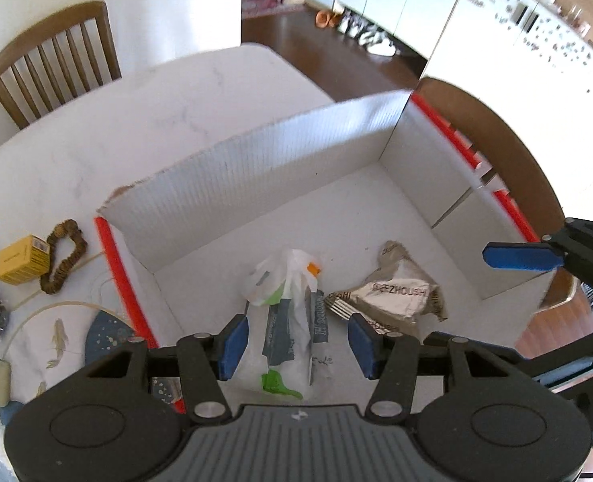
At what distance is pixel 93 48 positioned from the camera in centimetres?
66.4

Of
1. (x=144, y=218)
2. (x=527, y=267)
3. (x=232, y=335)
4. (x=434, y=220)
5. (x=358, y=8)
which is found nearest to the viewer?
(x=232, y=335)

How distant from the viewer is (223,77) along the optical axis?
38.0 centimetres

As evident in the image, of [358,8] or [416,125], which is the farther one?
[358,8]

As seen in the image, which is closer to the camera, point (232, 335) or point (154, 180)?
point (232, 335)

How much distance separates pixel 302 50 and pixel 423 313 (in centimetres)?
198.7

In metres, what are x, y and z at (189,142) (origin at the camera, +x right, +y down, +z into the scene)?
(-0.124, -0.115, 0.323)

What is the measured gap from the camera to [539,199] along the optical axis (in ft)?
1.17

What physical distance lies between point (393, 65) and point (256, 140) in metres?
2.08

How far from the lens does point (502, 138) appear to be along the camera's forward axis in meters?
0.39

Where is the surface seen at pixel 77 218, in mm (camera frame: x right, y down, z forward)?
(-239, -26, 266)

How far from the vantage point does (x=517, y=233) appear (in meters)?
0.21

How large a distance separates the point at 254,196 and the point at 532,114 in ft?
5.58

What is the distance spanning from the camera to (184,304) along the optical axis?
0.801 feet

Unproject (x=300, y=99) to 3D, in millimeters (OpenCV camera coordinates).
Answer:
(5, -189, 374)

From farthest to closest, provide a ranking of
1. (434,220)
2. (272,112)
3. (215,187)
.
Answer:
(272,112) → (434,220) → (215,187)

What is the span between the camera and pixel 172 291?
0.809ft

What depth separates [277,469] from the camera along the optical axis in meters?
0.04

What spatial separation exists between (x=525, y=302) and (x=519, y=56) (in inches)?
64.21

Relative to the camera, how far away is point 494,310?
0.23 meters

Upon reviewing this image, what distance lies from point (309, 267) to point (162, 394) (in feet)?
0.53

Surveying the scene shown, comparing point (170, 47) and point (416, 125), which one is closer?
point (416, 125)

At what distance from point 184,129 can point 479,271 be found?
1.205 feet
